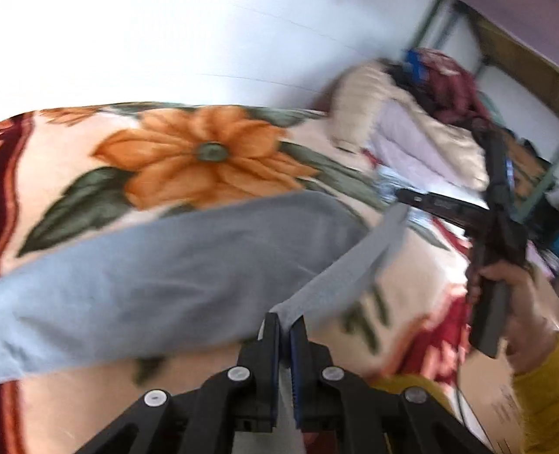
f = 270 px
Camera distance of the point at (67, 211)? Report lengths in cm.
Roughly 33.2cm.
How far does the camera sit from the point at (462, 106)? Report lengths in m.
Roughly 0.675m.
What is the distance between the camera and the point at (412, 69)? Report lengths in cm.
Roughly 77.4cm.
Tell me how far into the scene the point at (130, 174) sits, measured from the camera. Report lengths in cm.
Roughly 44.9cm.
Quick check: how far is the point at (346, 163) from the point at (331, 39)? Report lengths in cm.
Roughly 54.7cm.
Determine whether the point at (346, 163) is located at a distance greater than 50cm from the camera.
Yes.
